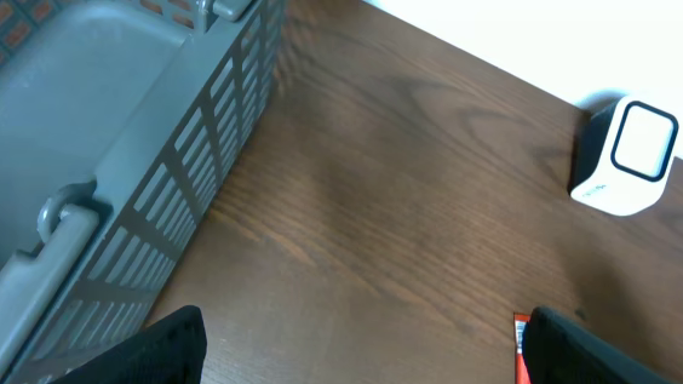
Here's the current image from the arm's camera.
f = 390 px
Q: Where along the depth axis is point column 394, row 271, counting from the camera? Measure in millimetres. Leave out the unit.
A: 423
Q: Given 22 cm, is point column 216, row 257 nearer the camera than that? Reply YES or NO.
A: NO.
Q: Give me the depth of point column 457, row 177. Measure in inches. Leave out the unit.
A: 18.5
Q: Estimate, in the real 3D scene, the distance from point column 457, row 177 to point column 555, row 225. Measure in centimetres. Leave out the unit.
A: 13.7
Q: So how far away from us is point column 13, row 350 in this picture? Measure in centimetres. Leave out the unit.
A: 13.5
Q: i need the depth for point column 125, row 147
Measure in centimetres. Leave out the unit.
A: 16.5
